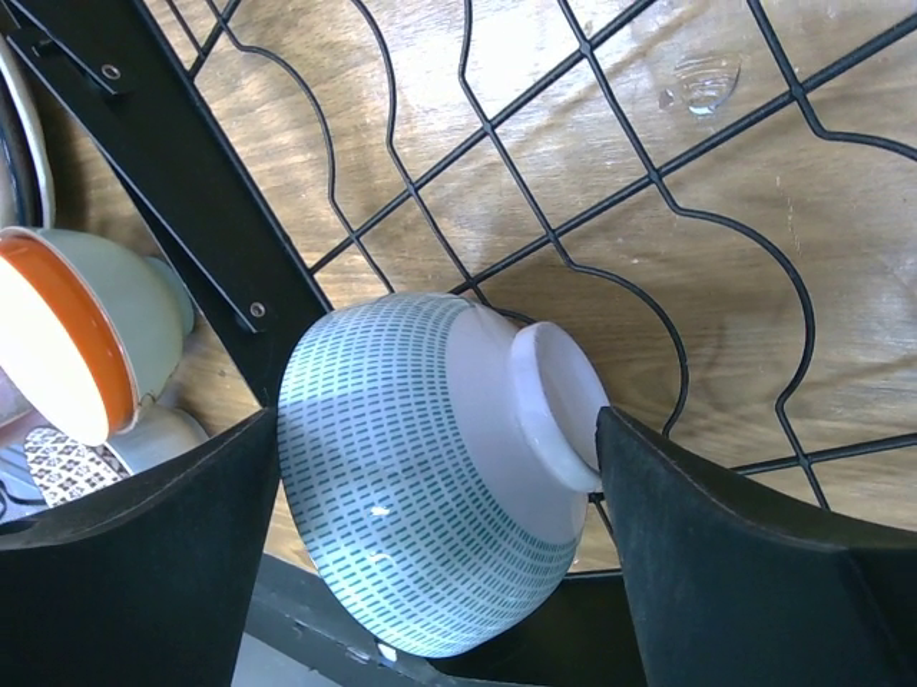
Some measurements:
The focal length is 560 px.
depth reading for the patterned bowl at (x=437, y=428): 13.1 cm
